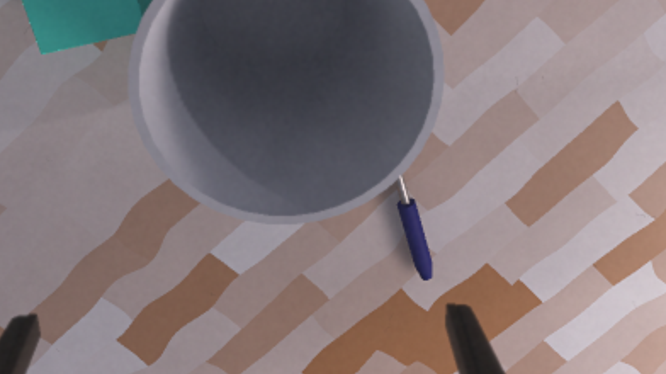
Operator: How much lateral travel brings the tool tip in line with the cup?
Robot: Close to 0.010 m right.
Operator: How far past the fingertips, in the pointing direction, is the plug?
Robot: Something like 0.182 m.
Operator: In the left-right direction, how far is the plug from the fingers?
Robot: Should be 0.064 m right.
